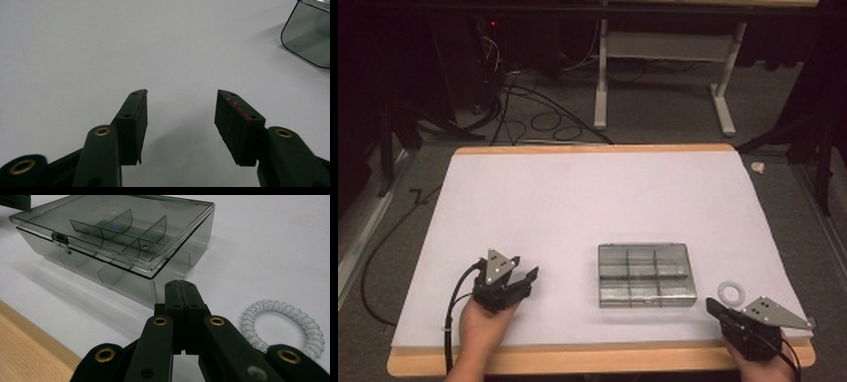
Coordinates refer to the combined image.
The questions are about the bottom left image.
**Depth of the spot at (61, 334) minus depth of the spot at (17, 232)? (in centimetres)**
-13.1

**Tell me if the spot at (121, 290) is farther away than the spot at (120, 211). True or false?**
False

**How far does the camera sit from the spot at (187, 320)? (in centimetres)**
7.8

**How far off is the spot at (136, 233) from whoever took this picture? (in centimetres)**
24.2

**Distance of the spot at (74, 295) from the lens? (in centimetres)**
16.9

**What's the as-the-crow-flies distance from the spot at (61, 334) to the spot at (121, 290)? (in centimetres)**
6.0

